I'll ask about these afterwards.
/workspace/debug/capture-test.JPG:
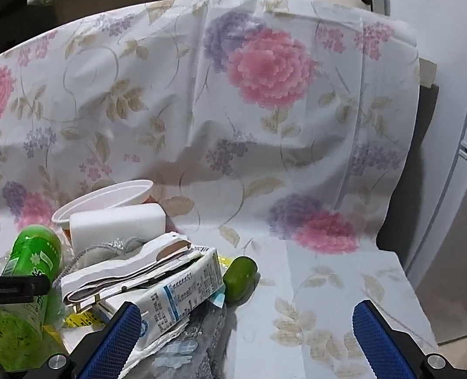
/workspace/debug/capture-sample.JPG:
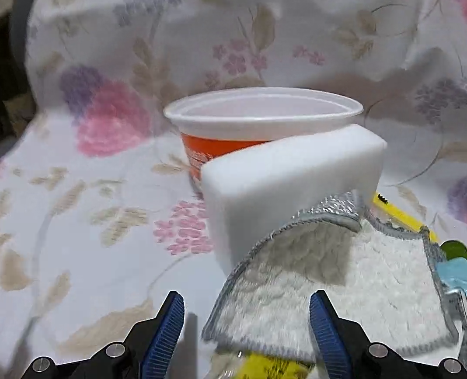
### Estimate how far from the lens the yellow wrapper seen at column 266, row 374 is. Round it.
Looking through the camera, the yellow wrapper seen at column 266, row 374 is about 4 inches away.

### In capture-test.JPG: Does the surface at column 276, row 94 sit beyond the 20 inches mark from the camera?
Nope

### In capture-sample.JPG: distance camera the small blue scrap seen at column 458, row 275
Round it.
The photo places the small blue scrap seen at column 458, row 275 at a depth of 5 inches.

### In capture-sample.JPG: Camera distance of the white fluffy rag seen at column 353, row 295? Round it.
The photo places the white fluffy rag seen at column 353, row 295 at a depth of 5 inches.

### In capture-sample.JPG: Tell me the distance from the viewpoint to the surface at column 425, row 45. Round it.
The distance from the camera to the surface at column 425, row 45 is 7 inches.

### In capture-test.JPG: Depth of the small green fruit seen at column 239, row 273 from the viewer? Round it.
Relative to the camera, the small green fruit seen at column 239, row 273 sits at a depth of 11 inches.

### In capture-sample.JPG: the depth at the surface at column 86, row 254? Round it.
The surface at column 86, row 254 lies at roughly 7 inches from the camera.

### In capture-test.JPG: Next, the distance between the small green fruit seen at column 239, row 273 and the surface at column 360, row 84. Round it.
The distance of the small green fruit seen at column 239, row 273 from the surface at column 360, row 84 is about 11 inches.

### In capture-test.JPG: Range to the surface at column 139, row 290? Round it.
Along the camera's viewing axis, the surface at column 139, row 290 is 7 inches out.

